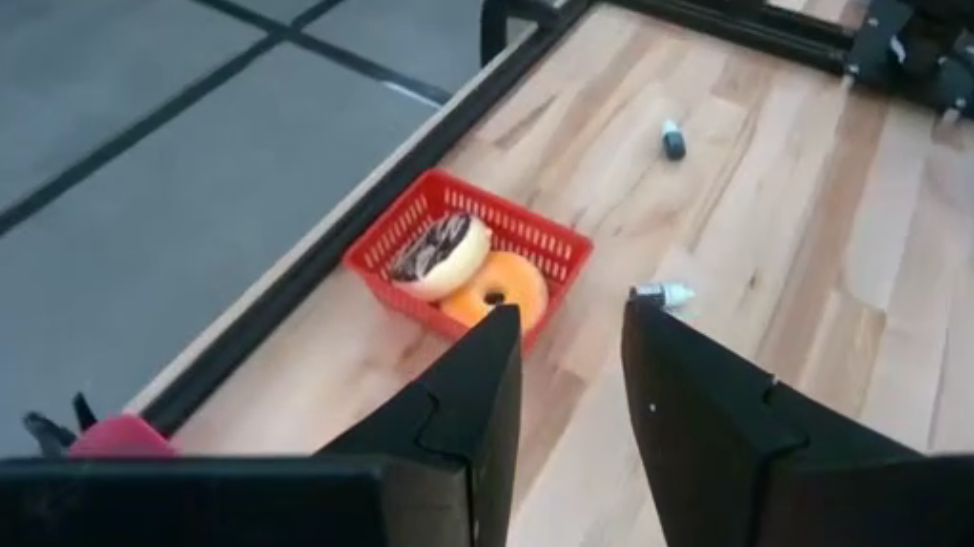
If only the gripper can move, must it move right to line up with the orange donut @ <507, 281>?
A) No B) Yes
A) No
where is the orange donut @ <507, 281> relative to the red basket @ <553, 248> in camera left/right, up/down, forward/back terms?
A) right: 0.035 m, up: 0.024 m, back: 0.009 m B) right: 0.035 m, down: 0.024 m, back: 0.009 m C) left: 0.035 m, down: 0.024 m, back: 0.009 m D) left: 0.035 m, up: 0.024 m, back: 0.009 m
C) left: 0.035 m, down: 0.024 m, back: 0.009 m
